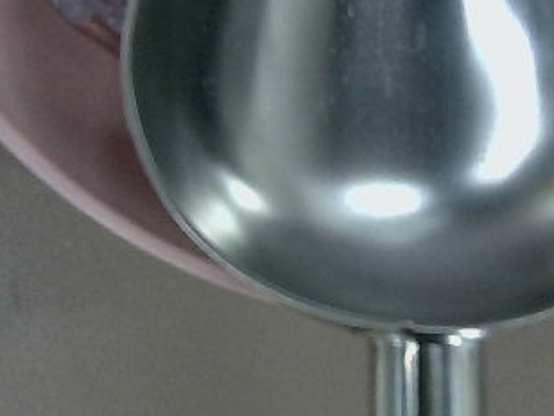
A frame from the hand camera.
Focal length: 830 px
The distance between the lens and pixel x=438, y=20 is 13.2cm.
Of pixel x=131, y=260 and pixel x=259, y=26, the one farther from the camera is pixel x=131, y=260.
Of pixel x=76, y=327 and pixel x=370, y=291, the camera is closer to pixel x=370, y=291.
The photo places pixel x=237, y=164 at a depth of 13.3cm.
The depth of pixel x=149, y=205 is 16.4cm.
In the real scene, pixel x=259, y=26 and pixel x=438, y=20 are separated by 2.9cm, point to point.
